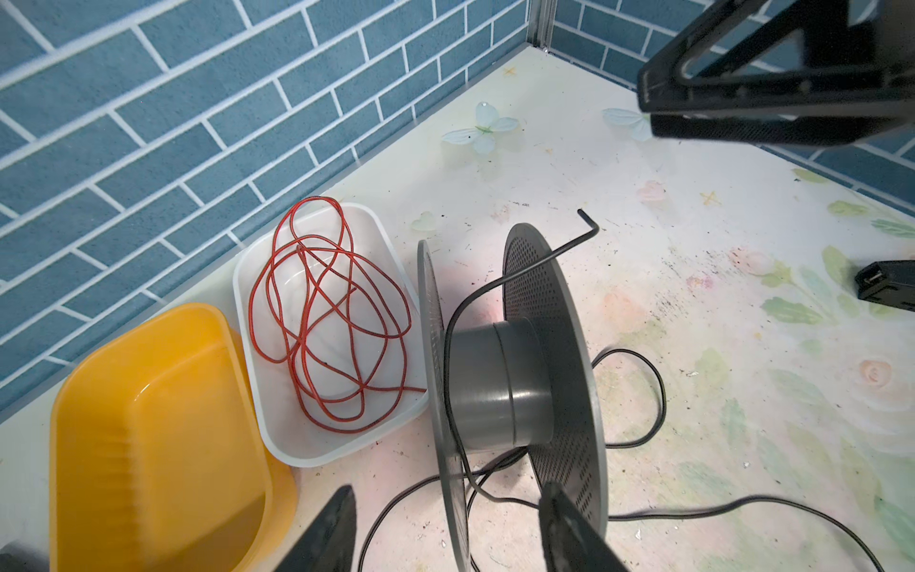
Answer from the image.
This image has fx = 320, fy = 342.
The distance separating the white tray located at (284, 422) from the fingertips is 25.2 centimetres.
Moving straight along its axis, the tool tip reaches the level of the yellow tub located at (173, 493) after 14.7 centimetres.
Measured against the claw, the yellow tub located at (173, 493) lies left.
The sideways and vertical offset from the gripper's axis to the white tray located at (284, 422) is 14.4 centimetres to the left and 12.8 centimetres down.
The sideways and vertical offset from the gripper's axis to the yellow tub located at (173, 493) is 26.2 centimetres to the left and 19.8 centimetres down.
